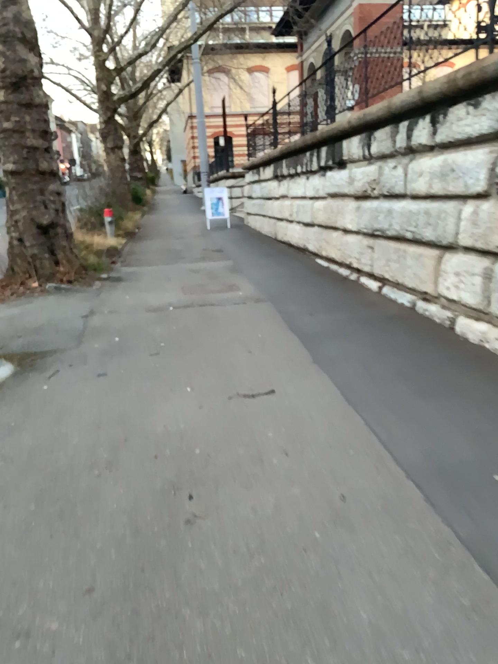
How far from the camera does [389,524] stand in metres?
2.33

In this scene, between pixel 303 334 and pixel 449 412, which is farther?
pixel 303 334

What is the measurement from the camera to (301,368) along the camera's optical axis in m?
4.20

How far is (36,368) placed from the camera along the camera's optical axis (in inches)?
181

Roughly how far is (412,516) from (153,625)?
115 cm

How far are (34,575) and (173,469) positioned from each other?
2.82ft

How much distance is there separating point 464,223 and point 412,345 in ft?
3.67

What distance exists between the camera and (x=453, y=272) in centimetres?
482

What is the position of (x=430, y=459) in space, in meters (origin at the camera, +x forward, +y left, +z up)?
(2.81, -0.92, -0.68)

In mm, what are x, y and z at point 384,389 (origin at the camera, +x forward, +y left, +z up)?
(3734, -911, -431)

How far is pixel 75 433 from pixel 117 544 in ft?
3.95

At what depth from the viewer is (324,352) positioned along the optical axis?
4.52m

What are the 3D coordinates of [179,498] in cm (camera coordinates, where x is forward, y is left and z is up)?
(262, 32, -81)

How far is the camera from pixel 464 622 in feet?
5.94

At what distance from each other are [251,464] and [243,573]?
31.9 inches

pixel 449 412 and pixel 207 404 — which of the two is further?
pixel 207 404

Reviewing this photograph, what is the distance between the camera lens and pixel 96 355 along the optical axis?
4.78m

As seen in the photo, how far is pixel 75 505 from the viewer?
103 inches

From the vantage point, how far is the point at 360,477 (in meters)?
2.70

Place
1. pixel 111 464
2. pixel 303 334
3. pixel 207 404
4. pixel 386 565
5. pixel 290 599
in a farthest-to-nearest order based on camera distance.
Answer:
pixel 303 334 → pixel 207 404 → pixel 111 464 → pixel 386 565 → pixel 290 599

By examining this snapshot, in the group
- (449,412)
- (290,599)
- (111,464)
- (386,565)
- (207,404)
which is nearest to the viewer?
(290,599)

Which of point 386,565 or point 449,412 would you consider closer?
point 386,565

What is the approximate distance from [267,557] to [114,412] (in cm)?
177
